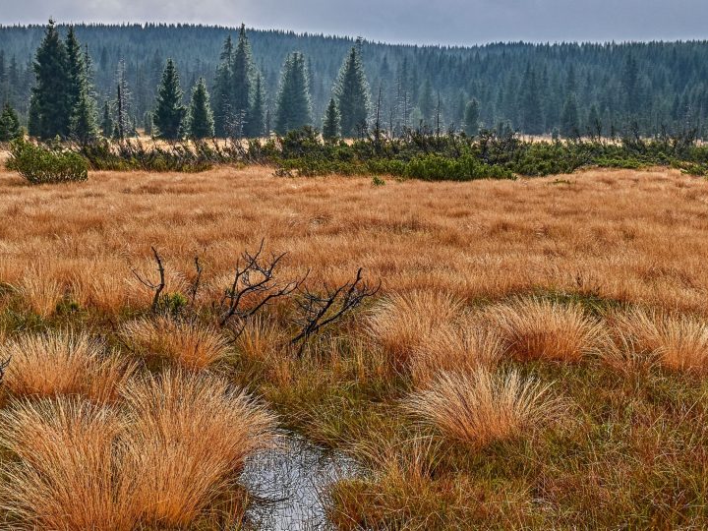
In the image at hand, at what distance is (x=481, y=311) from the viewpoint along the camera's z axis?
457 centimetres

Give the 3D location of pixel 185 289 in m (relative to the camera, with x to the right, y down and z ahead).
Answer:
(-1.58, 0.23, 4.92)

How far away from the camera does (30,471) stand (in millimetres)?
1914

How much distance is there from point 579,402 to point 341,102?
7532cm

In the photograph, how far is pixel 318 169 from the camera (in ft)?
67.3

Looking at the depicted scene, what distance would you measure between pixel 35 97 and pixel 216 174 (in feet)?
124

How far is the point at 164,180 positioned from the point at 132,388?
15214 mm

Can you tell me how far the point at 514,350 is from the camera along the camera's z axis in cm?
368

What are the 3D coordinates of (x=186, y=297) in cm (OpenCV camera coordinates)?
(-142, 27, 444)

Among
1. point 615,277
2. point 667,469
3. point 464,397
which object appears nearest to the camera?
point 667,469

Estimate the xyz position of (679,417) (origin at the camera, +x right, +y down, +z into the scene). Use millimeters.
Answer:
(1590, 742, 2632)

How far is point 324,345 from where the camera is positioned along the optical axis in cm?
374

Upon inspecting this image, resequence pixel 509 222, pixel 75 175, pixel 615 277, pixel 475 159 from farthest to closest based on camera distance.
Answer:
pixel 475 159 > pixel 75 175 > pixel 509 222 > pixel 615 277

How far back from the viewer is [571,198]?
13237 millimetres

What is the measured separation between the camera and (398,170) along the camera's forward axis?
19586 millimetres

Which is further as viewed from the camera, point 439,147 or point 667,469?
point 439,147

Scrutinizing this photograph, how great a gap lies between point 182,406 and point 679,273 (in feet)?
19.2

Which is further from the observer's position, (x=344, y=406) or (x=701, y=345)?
(x=701, y=345)

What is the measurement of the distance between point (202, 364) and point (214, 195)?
10159mm

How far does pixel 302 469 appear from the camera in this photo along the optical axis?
244 cm

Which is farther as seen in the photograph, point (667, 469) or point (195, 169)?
point (195, 169)

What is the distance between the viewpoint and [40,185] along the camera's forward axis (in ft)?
48.9

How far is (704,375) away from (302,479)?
2523 millimetres
